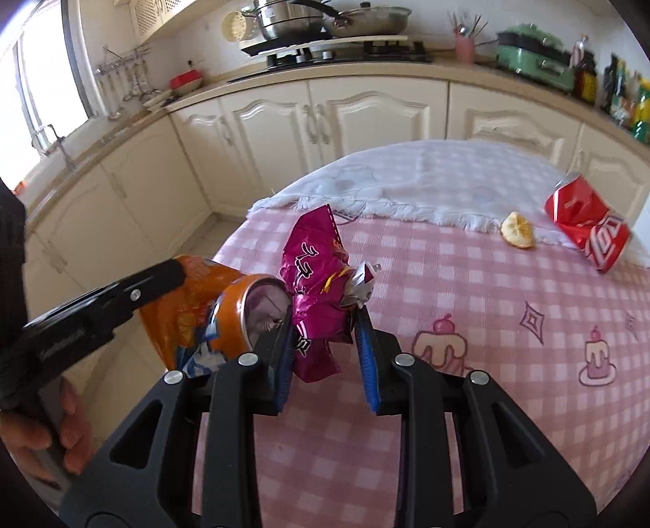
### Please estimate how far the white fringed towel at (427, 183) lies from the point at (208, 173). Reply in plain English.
Estimated: 47.7 in.

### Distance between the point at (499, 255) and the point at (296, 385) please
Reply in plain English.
It's about 7.1 in.

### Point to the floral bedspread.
I can't answer that: there isn't a floral bedspread in the photo.

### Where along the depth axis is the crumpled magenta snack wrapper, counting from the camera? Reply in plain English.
Estimated at 4.5 in.

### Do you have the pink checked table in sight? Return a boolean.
true

